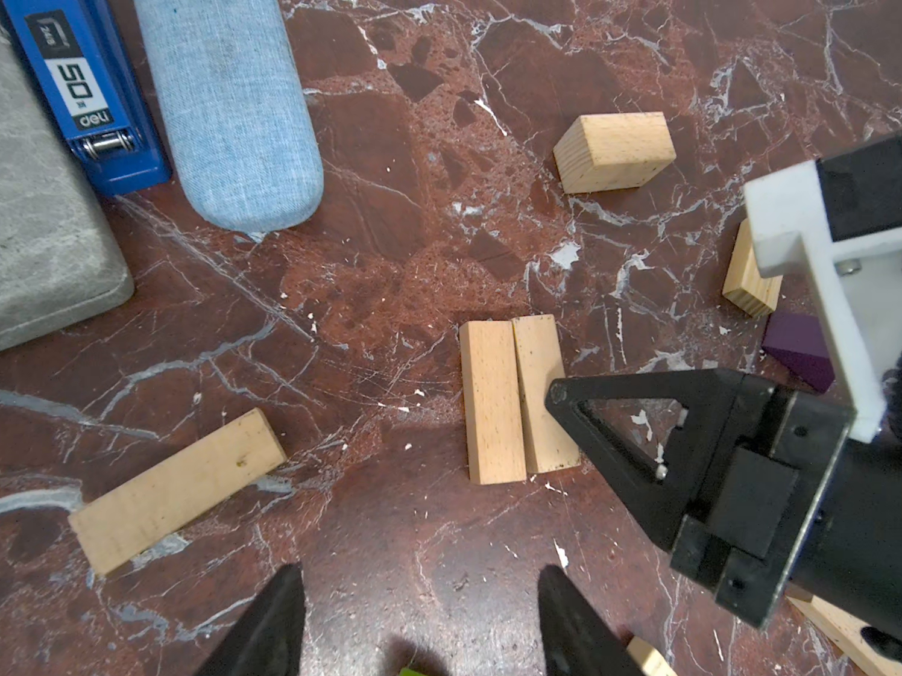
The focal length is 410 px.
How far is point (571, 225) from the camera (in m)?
0.25
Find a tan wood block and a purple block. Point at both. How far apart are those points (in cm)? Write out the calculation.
Tan wood block: at (205, 473), depth ≈ 16.6 cm
Purple block: at (796, 342), depth ≈ 26.3 cm
Difference in the image plane ≈ 33.5 cm
Depth difference = 26.3 - 16.6 = 9.7 cm
Straight-line distance = sqrt(difference in the image plane^2 + depth difference^2) = sqrt(33.5^2 + 9.7^2) = 34.9 cm
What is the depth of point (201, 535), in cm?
17.5
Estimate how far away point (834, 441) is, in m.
0.11
